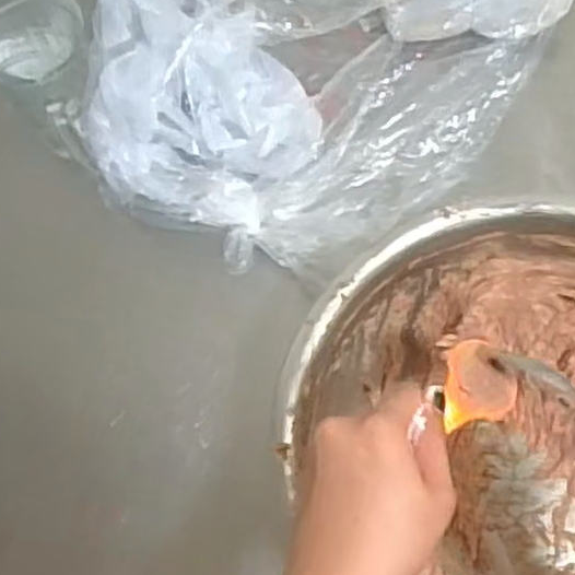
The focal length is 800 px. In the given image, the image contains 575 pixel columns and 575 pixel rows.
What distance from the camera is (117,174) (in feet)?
1.999

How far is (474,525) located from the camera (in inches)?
20.22

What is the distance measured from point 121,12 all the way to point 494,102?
0.930ft

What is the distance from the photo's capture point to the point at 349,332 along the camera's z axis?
1.595ft

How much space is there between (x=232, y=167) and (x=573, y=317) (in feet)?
0.876

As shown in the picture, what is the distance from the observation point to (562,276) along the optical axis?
496 mm

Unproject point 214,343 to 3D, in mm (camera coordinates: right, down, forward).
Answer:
(-51, 42, 603)

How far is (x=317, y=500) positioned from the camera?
35.0 cm

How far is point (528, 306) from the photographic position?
0.501 m

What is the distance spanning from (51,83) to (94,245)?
137mm

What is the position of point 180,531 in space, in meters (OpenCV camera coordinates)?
(-0.069, 0.164, 0.550)

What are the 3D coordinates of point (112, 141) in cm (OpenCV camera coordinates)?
(-12.2, -10.4, 59.9)

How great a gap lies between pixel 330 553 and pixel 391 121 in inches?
14.75

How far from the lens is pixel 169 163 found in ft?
2.060

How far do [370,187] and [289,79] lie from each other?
129mm

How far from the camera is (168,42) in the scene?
0.627 meters

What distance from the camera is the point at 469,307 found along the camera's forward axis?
51.0 cm
